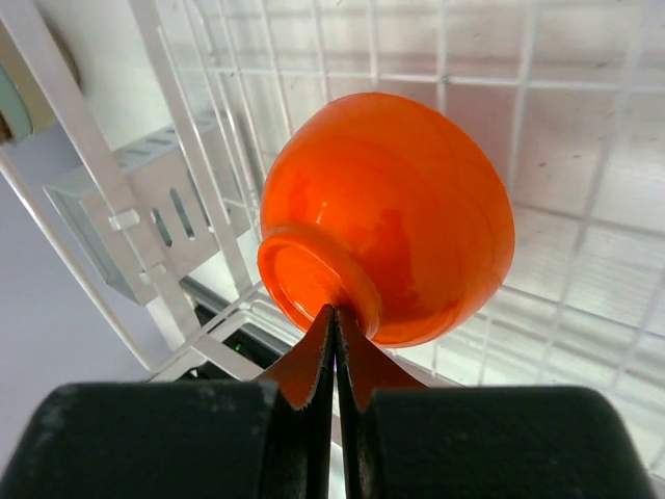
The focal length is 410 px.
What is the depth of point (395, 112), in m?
0.148
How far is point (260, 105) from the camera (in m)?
0.270
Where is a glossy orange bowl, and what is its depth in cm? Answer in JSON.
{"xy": [387, 217], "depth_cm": 14.0}
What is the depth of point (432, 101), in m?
0.192
